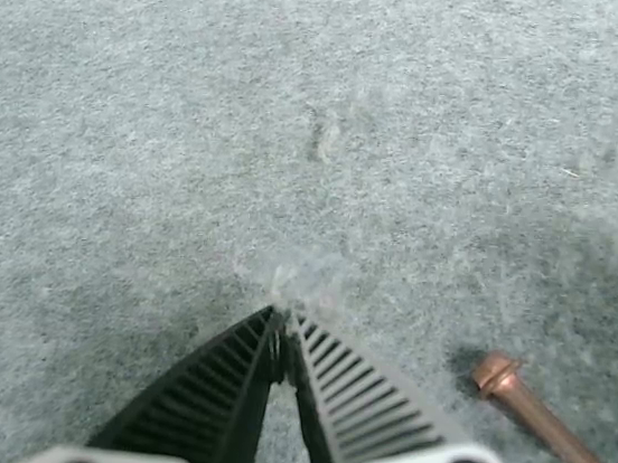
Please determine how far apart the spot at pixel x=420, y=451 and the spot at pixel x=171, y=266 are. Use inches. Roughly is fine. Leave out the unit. 7
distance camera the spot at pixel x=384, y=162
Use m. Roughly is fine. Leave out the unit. 0.26
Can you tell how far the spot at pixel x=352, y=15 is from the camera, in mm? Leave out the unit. 345
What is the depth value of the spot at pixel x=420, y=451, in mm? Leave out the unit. 79
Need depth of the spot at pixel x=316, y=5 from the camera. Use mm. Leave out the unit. 357
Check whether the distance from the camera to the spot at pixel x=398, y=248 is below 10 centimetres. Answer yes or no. No.
